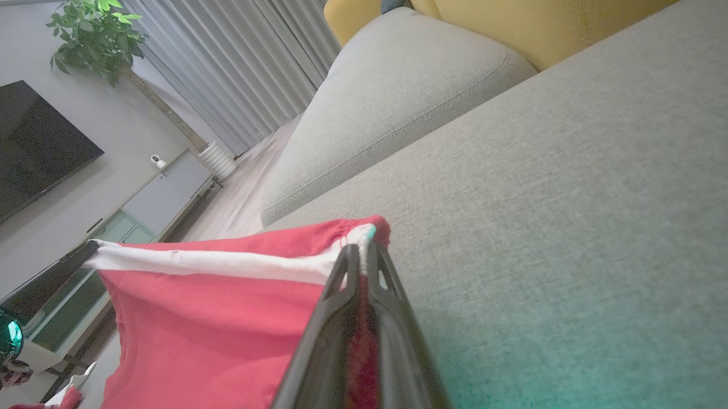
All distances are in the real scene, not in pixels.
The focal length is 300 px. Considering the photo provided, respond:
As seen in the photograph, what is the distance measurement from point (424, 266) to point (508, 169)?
0.08m

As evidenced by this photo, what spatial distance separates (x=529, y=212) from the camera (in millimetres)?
143

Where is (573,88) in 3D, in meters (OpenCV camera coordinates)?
(0.144, -0.080, 0.208)

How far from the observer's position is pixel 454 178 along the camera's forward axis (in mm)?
202

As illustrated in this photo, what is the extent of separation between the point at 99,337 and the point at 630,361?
8.542 ft

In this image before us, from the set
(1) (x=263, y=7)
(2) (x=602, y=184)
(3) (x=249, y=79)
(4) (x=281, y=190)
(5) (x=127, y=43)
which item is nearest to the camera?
(2) (x=602, y=184)

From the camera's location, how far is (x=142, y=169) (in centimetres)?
275.8

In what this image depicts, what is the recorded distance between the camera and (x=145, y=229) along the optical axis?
2.17 metres

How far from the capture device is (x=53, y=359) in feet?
4.65

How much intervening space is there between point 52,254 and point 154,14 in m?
2.73

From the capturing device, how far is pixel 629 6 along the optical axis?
32.6 centimetres

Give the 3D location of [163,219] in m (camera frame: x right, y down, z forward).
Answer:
(-1.604, 0.120, 2.335)

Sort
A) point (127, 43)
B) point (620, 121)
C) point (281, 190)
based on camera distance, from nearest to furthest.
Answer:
point (620, 121), point (281, 190), point (127, 43)

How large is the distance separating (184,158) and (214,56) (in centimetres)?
137.0

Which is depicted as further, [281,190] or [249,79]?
[249,79]

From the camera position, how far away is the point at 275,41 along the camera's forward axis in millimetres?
3318

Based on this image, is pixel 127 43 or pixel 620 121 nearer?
pixel 620 121

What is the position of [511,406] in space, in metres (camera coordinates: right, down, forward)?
(0.049, 0.066, 0.091)

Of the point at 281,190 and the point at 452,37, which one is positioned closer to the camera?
the point at 281,190

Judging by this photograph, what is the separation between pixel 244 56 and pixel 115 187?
194.4 cm

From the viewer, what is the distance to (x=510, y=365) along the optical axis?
0.10 meters

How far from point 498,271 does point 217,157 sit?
141.81 inches

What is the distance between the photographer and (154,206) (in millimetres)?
2310
